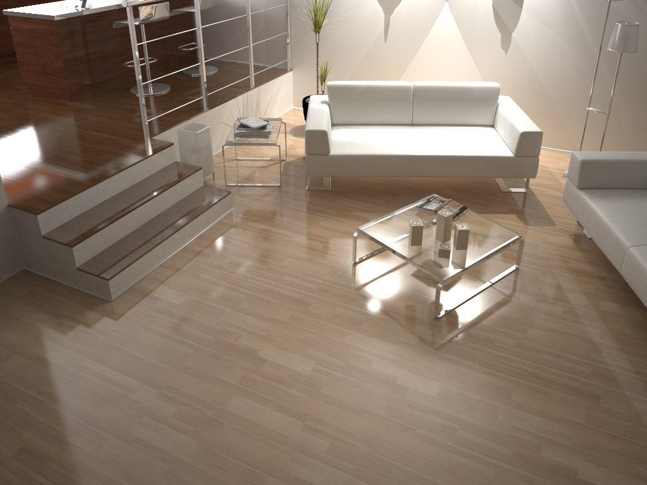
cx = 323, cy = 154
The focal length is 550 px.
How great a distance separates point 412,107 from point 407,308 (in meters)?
2.02

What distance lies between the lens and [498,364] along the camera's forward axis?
2.74 metres

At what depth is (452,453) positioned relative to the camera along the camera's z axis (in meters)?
2.29

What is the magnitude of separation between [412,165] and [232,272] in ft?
5.23

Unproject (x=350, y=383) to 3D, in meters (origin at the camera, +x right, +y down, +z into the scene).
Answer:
(0.13, 1.09, 2.63)

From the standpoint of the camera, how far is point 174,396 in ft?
8.40

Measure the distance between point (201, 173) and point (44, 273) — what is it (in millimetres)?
1254

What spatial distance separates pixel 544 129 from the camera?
521 centimetres

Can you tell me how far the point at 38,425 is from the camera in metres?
2.41

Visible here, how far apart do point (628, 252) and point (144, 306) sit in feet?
8.88

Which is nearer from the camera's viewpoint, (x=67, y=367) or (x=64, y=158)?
(x=67, y=367)

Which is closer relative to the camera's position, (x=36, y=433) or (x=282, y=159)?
(x=36, y=433)

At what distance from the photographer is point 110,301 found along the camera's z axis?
10.5 feet

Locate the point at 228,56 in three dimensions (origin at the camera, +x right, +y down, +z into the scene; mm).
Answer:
(-1123, -1152, 6532)

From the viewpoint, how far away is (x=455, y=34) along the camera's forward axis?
5.26m

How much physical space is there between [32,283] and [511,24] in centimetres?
430

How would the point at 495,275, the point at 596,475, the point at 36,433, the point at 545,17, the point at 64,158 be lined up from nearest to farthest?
the point at 596,475 < the point at 36,433 < the point at 495,275 < the point at 64,158 < the point at 545,17

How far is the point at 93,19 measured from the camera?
521cm

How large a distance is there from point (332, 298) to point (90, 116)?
9.28ft

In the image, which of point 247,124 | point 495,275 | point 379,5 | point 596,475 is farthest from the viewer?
point 379,5

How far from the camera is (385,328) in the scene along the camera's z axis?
9.79ft

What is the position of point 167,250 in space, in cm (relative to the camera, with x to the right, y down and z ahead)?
(-101, 62, 357)

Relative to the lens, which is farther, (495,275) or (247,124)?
(247,124)
